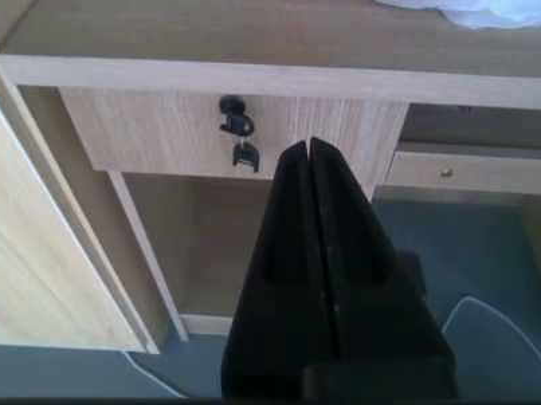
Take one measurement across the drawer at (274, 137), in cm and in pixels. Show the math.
Actual span ≈ 29.0 cm
Opposite edges: (76, 128), (395, 144)
Span in the image = √((395 - 76)² + (144 - 128)²) = 319 px
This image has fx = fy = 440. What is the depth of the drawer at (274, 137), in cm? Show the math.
Depth = focal length · actual span / span in the image = 440 · 29.0 / 319 = 40.0 cm
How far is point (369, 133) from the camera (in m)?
0.387
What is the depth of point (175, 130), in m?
0.396
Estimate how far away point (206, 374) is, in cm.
91.8
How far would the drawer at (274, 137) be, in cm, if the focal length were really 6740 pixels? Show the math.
Depth = focal length · actual span / span in the image = 6740 · 29.0 / 319 = 612.7 cm
